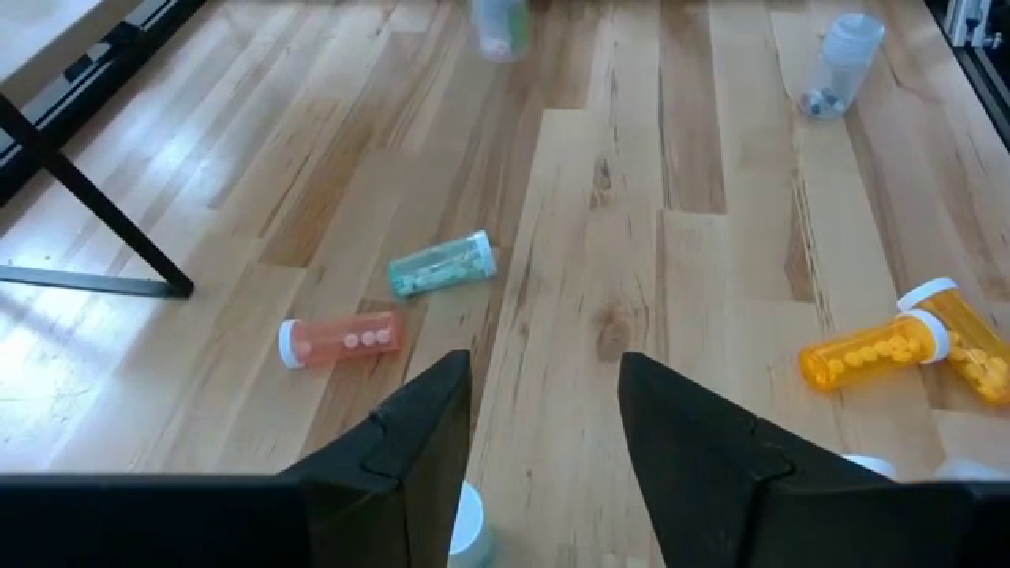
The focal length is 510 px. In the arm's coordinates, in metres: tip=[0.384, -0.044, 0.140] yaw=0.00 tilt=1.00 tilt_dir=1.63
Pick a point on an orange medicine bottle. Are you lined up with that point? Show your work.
Orange medicine bottle: at (906, 341)
Going straight down, the gripper lands at: (563, 533)
Gap right in the picture ≈ 0.173 m
Gap up in the picture ≈ 0.079 m
Picture right, in the arm's axes = (cos(yaw), sin(yaw)) = (cos(0.00), sin(0.00)) = (1.000, 0.000)
Picture up, in the arm's axes = (-sin(yaw), cos(yaw)) = (0.000, 1.000)
Move = gap right * picture right + gap up * picture up = 0.173 * (1.000, 0.000) + 0.079 * (0.000, 1.000) = (0.173, 0.079) m
New position = tip + move = (0.384, -0.044) + (0.173, 0.079) = (0.557, 0.035) m
Distance to move = sqrt(0.173^2 + 0.079^2) = 0.190 m
Lined up (within 0.02 m)? 0.190 >= 0.02, so no
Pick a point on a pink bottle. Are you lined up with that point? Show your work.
Pink bottle: at (313, 341)
Going straight down, the gripper lands at: (563, 533)
Gap right in the picture ≈ -0.130 m
Gap up in the picture ≈ 0.093 m
Picture right, in the arm's axes = (cos(yaw), sin(yaw)) = (cos(0.00), sin(0.00)) = (1.000, 0.000)
Picture up, in the arm's axes = (-sin(yaw), cos(yaw)) = (0.000, 1.000)
Move = gap right * picture right + gap up * picture up = -0.130 * (1.000, 0.000) + 0.093 * (0.000, 1.000) = (-0.130, 0.093) m
New position = tip + move = (0.384, -0.044) + (-0.130, 0.093) = (0.254, 0.049) m
Distance to move = sqrt((-0.130)^2 + 0.093^2) = 0.160 m
Lined up (within 0.02 m)? 0.160 >= 0.02, so no
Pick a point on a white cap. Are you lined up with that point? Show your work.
White cap: at (938, 284)
Going straight down, the gripper lands at: (563, 533)
Gap right in the picture ≈ 0.195 m
Gap up in the picture ≈ 0.105 m
Picture right, in the arm's axes = (cos(yaw), sin(yaw)) = (cos(0.00), sin(0.00)) = (1.000, 0.000)
Picture up, in the arm's axes = (-sin(yaw), cos(yaw)) = (0.000, 1.000)
Move = gap right * picture right + gap up * picture up = 0.195 * (1.000, 0.000) + 0.105 * (0.000, 1.000) = (0.195, 0.105) m
New position = tip + move = (0.384, -0.044) + (0.195, 0.105) = (0.579, 0.061) m
Distance to move = sqrt(0.195^2 + 0.105^2) = 0.221 m
Lined up (within 0.02 m)? 0.221 >= 0.02, so no
